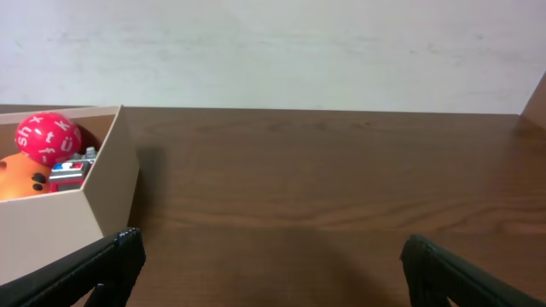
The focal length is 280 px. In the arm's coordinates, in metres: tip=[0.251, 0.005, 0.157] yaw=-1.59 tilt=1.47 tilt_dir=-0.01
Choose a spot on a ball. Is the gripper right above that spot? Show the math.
Ball: at (49, 139)
Where the gripper would land: below the image
Gap right in the image ≈ -0.256 m
Gap up in the image ≈ 0.208 m
Image right, in the arm's axes = (cos(yaw), sin(yaw)) = (cos(-1.59), sin(-1.59)) = (-0.019, -1.000)
Image up, in the arm's axes = (-sin(yaw), cos(yaw)) = (1.000, -0.019)
Move = gap right * image right + gap up * image up = -0.256 * (-0.019, -1.000) + 0.208 * (1.000, -0.019) = (0.213, 0.252) m
New position = tip + move = (0.251, 0.005) + (0.213, 0.252) = (0.464, 0.257) m
Length of the move = sqrt(0.213^2 + 0.252^2) = 0.330 m
Lined up (within 0.02 m)? 0.330 >= 0.02, so no
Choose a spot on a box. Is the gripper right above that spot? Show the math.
Box: at (107, 184)
Where the gripper would land: below the image
Gap right in the image ≈ -0.168 m
Gap up in the image ≈ 0.155 m
Image right, in the arm's axes = (cos(yaw), sin(yaw)) = (cos(-1.59), sin(-1.59)) = (-0.019, -1.000)
Image up, in the arm's axes = (-sin(yaw), cos(yaw)) = (1.000, -0.019)
Move = gap right * image right + gap up * image up = -0.168 * (-0.019, -1.000) + 0.155 * (1.000, -0.019) = (0.158, 0.165) m
New position = tip + move = (0.251, 0.005) + (0.158, 0.165) = (0.409, 0.170) m
Length of the move = sqrt(0.158^2 + 0.165^2) = 0.228 m
Lined up (within 0.02 m)? 0.228 >= 0.02, so no
